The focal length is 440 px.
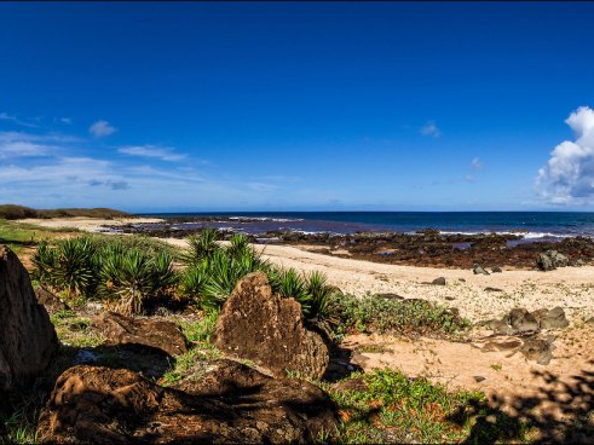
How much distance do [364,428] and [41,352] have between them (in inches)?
183

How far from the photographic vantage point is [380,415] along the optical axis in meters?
6.46

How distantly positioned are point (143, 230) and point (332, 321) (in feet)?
167

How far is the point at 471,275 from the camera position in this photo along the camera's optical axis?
25224mm

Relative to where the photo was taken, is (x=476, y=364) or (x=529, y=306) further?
(x=529, y=306)

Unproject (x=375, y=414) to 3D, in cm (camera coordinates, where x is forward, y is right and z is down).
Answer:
(650, 116, 284)

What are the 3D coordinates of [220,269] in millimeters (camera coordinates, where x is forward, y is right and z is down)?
(11024, -1943, 1187)

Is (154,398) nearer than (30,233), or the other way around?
(154,398)

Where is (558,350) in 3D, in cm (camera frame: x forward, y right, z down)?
(1116, 653, 320)

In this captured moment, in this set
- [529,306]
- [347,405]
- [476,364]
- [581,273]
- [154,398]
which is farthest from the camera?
[581,273]

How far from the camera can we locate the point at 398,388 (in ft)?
25.0

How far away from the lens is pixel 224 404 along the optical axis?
5.17 meters

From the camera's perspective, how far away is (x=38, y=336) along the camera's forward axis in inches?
240

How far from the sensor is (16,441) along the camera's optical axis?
4388mm

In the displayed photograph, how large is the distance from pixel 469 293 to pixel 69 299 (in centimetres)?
1536

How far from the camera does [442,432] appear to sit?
20.6ft

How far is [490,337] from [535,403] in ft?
14.0

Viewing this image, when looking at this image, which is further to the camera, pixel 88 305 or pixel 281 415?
pixel 88 305

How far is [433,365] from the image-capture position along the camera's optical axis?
31.7ft

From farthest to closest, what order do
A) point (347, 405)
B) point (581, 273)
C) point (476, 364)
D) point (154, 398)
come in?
point (581, 273) → point (476, 364) → point (347, 405) → point (154, 398)

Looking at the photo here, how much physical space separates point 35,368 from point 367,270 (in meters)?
21.5

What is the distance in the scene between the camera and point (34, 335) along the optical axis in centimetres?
597

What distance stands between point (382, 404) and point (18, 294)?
5.55m
